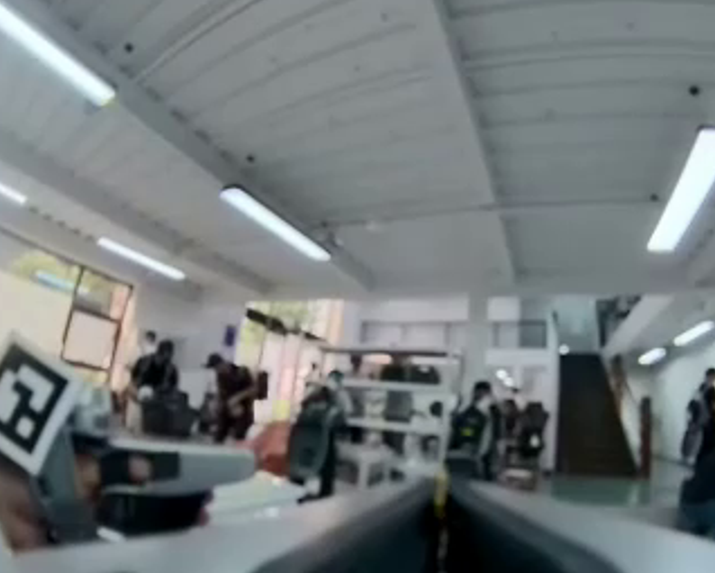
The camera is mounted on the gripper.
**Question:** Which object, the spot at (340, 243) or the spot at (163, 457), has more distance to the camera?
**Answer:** The spot at (340, 243)

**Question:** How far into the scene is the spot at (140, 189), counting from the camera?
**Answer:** 341 cm

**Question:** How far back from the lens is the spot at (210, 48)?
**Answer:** 177 cm

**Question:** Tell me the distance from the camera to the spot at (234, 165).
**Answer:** 282 cm

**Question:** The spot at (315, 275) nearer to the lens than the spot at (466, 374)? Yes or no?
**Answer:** No

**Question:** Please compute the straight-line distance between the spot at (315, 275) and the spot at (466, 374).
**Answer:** 263 cm

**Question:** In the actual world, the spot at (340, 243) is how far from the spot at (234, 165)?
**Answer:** 149 cm

